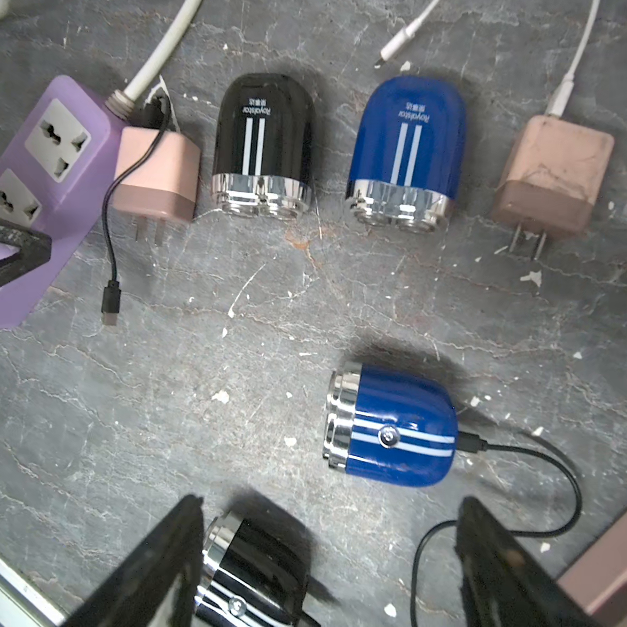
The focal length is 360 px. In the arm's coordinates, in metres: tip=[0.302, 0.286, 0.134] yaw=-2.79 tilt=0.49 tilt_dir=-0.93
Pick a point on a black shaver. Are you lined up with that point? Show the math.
Black shaver: at (253, 574)
Where the gripper would land: (362, 414)
Offset right in the picture: about -0.061 m
Offset up in the picture: about -0.092 m
Picture right, in the arm's axes = (cos(yaw), sin(yaw)) = (cos(-2.79), sin(-2.79)) = (-0.939, -0.344)
Picture up, in the arm's axes = (-sin(yaw), cos(yaw)) = (0.344, -0.939)
Move = offset right * picture right + offset up * picture up = -0.061 * (-0.939, -0.344) + (-0.092) * (0.344, -0.939) = (0.026, 0.107) m
New position = tip + move = (0.302, 0.286) + (0.026, 0.107) = (0.328, 0.393) m
Length of the move = sqrt(0.026^2 + 0.107^2) = 0.110 m
Lined up (within 0.02 m)? 0.110 >= 0.02, so no
